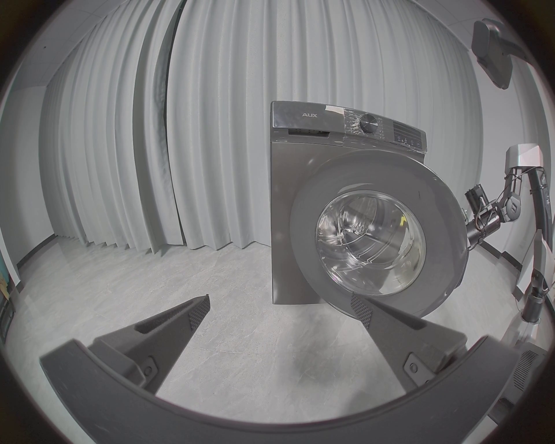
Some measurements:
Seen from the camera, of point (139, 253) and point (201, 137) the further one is point (139, 253).
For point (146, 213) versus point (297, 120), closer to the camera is point (297, 120).
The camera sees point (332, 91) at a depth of 737 mm.
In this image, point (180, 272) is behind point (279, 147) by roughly 470 mm.
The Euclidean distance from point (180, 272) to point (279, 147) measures 978 mm.
